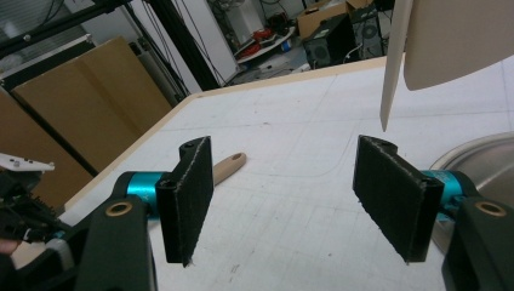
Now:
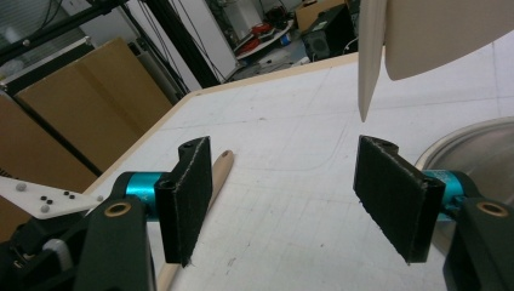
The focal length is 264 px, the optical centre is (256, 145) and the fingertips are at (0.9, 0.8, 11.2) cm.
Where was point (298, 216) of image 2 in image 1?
[305, 224]
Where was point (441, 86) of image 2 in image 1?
[450, 98]
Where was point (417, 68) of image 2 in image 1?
[434, 78]
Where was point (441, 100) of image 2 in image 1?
[451, 111]
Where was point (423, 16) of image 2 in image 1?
[444, 26]
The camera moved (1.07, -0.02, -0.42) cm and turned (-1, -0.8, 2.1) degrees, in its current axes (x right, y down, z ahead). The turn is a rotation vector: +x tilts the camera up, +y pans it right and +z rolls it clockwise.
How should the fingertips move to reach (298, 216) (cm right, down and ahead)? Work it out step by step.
Match in image 1: (305, 224)
Lens distortion: small
Corrected for the turn = (305, 224) rotated by (1, 0.8, -2.1) degrees = (311, 217)
Disparity in x = 311 - 298 = 13 px
Pixels from centre = 311 - 256 = 55 px
Depth = (focal length * move right - pixels from centre * move ahead) / disparity = (264 * 1.07 - 55 * (-0.42)) / 13 = (282.48 - (-23.1)) / 13 = 305.58 / 13 = 23.5 cm
Right of the camera = (x - centre x) * depth / focal length = (298 - 256) * 23.5 / 264 = 3.7 cm
Down from the camera = (y - centre y) * depth / focal length = (216 - 145) * 23.5 / 264 = 6.3 cm
From the fingertips = (right, down, depth) - fingertips = (3.7, 6.3, 23.5) - (0.9, 0.8, 11.2) = (2.8, 5.5, 12.3) cm
Between the fingers? no
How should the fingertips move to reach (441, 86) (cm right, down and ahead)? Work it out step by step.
Match in image 1: (450, 98)
Lens distortion: small
Corrected for the turn = (450, 98) rotated by (1, 0.8, -2.1) degrees = (454, 85)
Disparity in x = 454 - 441 = 13 px
Pixels from centre = 454 - 256 = 198 px
Depth = (focal length * move right - pixels from centre * move ahead) / disparity = (264 * 1.07 - 198 * (-0.42)) / 13 = (282.48 - (-83.16)) / 13 = 365.64 / 13 = 28.1 cm
Right of the camera ~ 19.9 cm
Down from the camera ~ -6.3 cm
From the fingertips = (right, down, depth) - fingertips = (19.9, -6.3, 28.1) - (0.9, 0.8, 11.2) = (19.0, -7.1, 16.9) cm
Between the fingers? no
